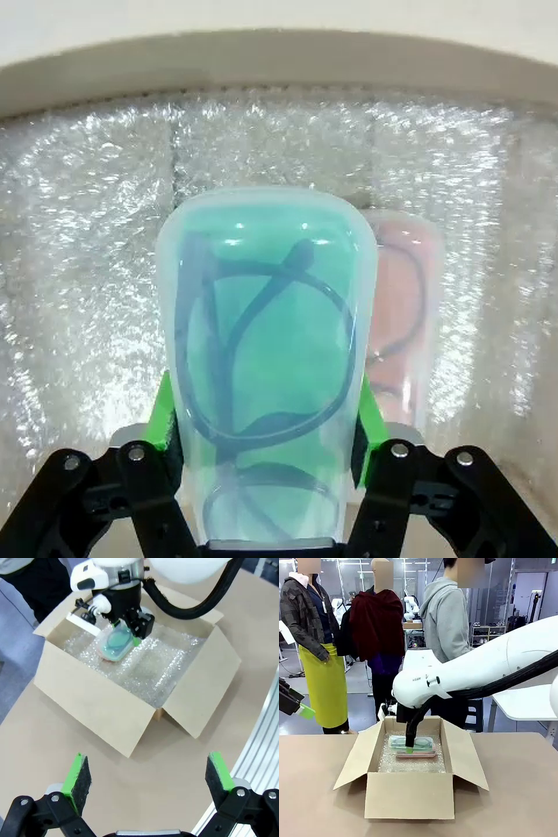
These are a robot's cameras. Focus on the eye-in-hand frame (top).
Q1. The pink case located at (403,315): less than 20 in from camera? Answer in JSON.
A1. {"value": true}

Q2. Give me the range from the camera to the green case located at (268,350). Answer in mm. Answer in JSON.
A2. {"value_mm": 111}

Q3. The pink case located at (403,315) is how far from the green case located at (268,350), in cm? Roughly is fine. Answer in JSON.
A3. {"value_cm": 11}

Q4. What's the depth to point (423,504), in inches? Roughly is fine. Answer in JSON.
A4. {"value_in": 4}

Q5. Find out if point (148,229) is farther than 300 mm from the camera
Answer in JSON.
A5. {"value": false}

